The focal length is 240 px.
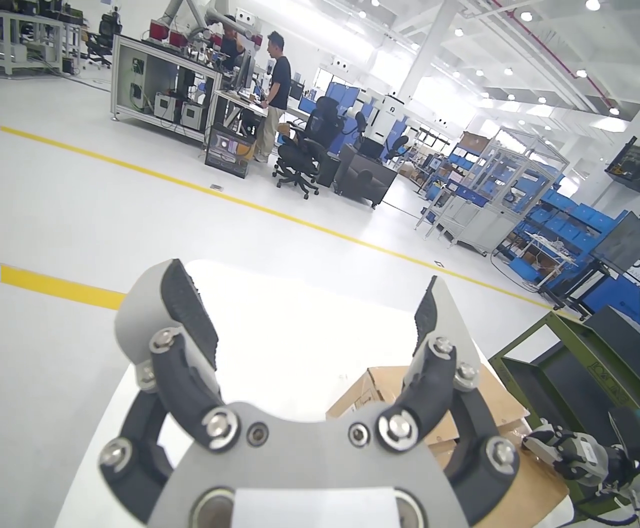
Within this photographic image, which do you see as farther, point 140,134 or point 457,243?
point 457,243

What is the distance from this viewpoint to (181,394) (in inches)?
2.51

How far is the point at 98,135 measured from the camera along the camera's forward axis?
2.22 meters

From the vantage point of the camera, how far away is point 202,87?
3083 mm

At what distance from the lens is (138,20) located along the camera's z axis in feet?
12.56

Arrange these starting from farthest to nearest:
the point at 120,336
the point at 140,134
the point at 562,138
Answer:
the point at 562,138 → the point at 140,134 → the point at 120,336

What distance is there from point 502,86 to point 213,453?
891.2 centimetres

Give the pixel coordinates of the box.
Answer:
(385, 395)

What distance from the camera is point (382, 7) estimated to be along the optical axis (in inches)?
198.31

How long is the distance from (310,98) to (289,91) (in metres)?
2.19

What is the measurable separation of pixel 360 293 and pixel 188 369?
6.437 feet

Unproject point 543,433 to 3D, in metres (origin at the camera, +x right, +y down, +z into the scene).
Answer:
(0.384, 0.274, 0.354)

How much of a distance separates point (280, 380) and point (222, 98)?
10.733 feet

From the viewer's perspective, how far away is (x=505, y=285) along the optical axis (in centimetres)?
370.2

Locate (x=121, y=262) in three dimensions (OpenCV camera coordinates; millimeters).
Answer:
(-1038, -22, 1269)

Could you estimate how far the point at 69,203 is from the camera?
142.4 cm

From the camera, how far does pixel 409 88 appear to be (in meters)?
5.12

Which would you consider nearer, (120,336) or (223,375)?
(120,336)
